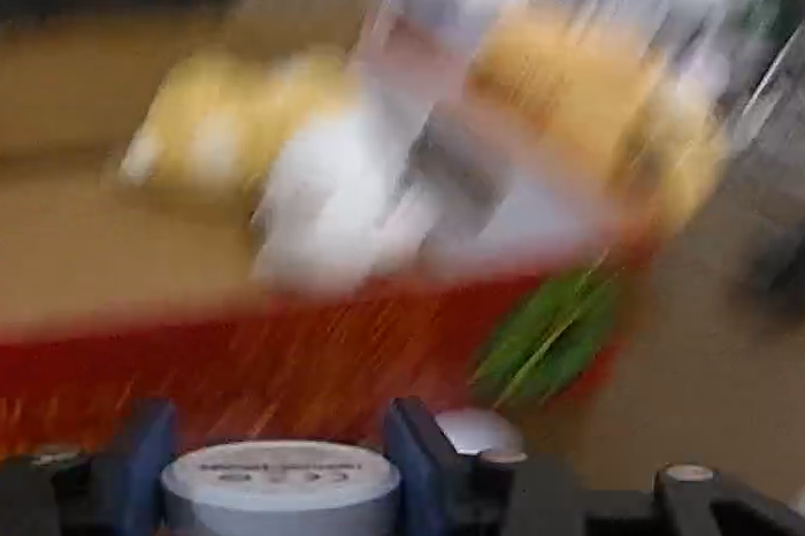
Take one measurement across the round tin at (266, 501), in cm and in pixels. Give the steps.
True size ≈ 3.1 cm
Edges: (165, 501), (395, 501)
Size in pixels = 395 - 165 = 230 px
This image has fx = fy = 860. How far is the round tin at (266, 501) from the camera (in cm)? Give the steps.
Depth = focal length × true size / size in pixels = 860 × 3.1 / 230 = 11.6 cm
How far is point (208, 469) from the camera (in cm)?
12.0
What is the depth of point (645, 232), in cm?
25.1
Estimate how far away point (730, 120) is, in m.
0.554
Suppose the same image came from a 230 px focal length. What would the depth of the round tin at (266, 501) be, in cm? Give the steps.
Depth = focal length × true size / size in pixels = 230 × 3.1 / 230 = 3.1 cm
